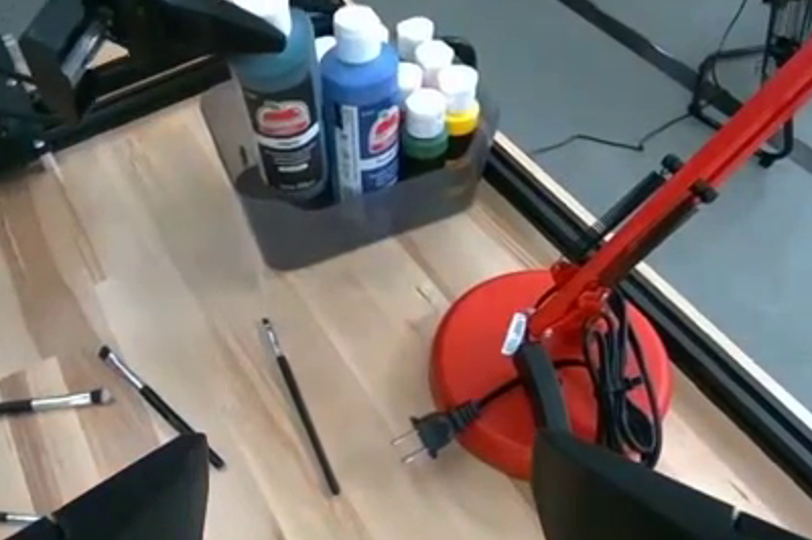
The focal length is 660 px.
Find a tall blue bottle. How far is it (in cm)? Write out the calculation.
Location: (277, 78)
Opposite edges: (243, 92), (320, 85)
Size in the image = sqrt((320 - 243)^2 + (92 - 85)^2) = 77 px
Actual size ≈ 4.5 cm
Depth = focal length * actual size / size in the image = 660 * 4.5 / 77 = 38.6 cm
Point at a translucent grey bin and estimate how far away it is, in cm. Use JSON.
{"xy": [303, 236], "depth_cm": 48.2}
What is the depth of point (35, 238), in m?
0.545
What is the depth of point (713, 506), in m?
0.076
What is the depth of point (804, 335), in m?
1.372
